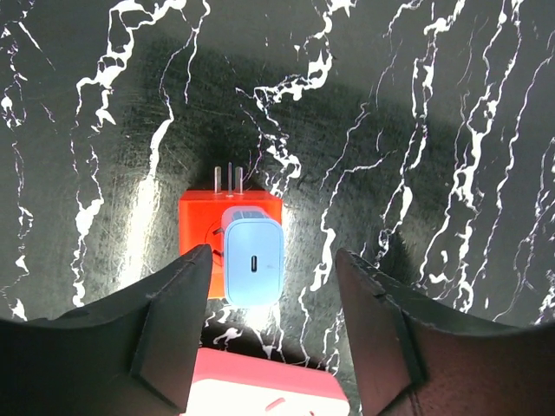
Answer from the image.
Query: What's the as-the-crow-flies distance from the point at <299, 172> to the point at <120, 92> (centimetres)?
Result: 13.5
Query: Need depth of the point at <482, 237> from the camera. Give it in centimetres.
Result: 30.1
Query: farther from camera: the point at <149, 267> or the point at <273, 230>?
Result: point at <149, 267>
Query: The point at <120, 92> or the point at <170, 380>, which one's closer?
Result: point at <170, 380>
